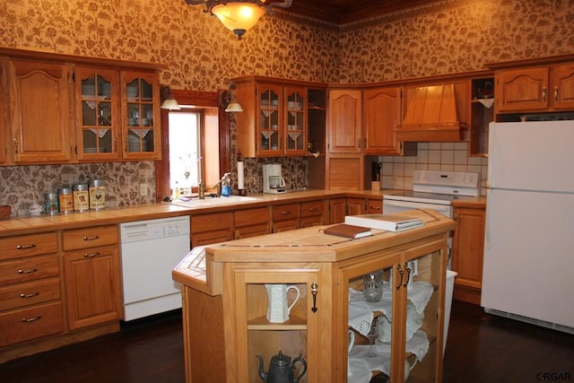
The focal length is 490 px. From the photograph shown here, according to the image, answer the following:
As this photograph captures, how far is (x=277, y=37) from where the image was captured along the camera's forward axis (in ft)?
18.9

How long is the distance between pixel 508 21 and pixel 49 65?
4312 millimetres

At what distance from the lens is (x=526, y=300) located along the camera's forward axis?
13.4 ft

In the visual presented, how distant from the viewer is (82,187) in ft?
13.8

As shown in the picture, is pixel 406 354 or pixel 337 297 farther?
pixel 406 354

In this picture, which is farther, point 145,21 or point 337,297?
point 145,21

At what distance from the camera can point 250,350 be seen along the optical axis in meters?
2.25

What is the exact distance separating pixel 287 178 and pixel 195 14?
2.16 metres

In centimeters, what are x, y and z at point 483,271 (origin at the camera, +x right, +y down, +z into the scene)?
(175, 71, 434)

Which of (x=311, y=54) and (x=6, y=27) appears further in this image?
(x=311, y=54)

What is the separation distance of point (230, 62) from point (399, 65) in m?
2.05

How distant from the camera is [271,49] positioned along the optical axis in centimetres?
572

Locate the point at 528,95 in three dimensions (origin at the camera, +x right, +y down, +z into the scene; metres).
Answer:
(2.08, -0.83, 4.21)

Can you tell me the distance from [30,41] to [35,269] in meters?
1.85

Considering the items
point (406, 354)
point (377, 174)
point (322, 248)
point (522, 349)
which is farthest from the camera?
point (377, 174)

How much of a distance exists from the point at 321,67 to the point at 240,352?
4.85 metres

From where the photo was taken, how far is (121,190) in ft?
14.9

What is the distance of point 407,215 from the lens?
285 cm

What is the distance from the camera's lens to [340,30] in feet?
21.3

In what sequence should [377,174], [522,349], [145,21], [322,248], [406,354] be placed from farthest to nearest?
[377,174] → [145,21] → [522,349] → [406,354] → [322,248]

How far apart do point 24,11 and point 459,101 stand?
159 inches

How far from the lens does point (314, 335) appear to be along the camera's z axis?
82.3 inches

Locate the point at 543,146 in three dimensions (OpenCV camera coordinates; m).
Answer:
(2.04, -0.36, 3.89)
